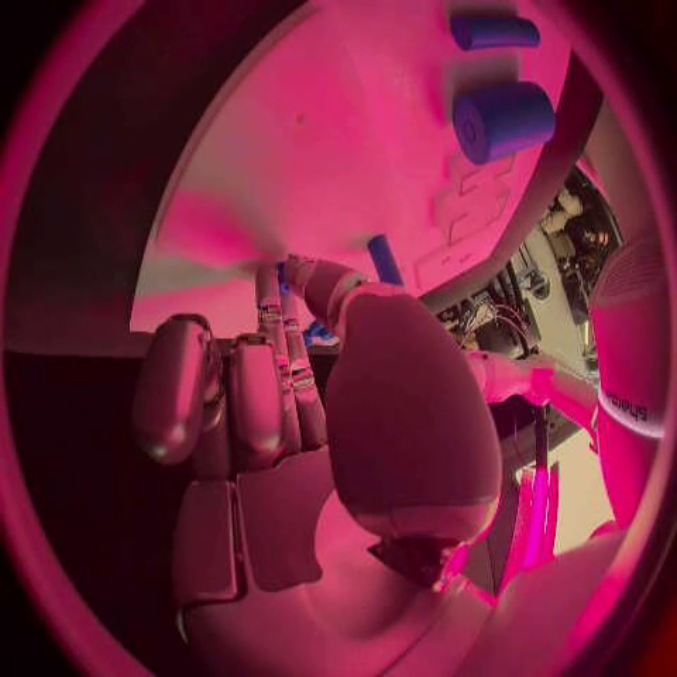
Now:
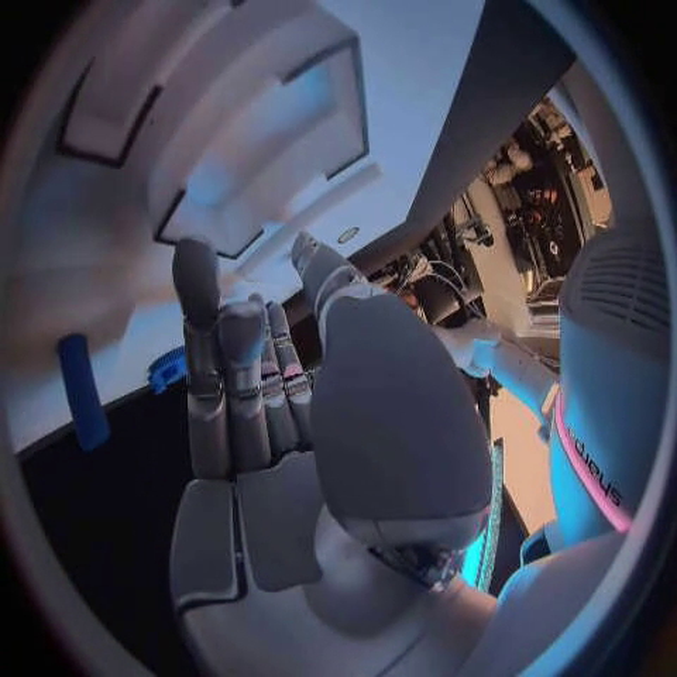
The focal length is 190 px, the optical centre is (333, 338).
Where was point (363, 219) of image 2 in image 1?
[473, 250]
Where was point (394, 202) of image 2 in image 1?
[488, 242]
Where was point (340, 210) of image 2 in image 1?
[470, 241]
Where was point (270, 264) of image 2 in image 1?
[432, 263]
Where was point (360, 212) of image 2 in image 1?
[474, 244]
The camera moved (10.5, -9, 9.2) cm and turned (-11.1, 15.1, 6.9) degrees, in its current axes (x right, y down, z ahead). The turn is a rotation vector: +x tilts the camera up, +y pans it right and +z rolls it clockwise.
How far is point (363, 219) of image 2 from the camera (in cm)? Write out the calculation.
Same point in image 1: (473, 250)
Lens distortion: too large to triangulate
Depth ≈ 16.2 cm
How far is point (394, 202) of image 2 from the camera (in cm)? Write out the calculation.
Same point in image 1: (488, 242)
Lens distortion: too large to triangulate
Depth ≈ 16.3 cm
